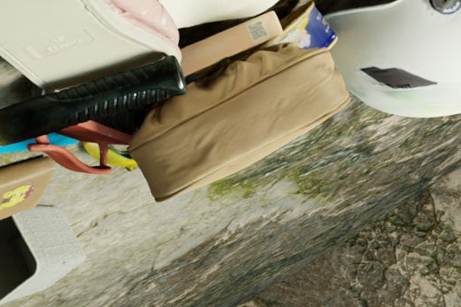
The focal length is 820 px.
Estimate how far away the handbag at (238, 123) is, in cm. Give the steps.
Endpoints: (138, 166), (333, 59)
Real size: about 20.8 cm
Size in the image = sqrt((333 - 138)^2 + (166 - 59)^2) = 222 px
Depth = focal length * real size / size in the image = 820 * 20.8 / 222 = 76.8 cm
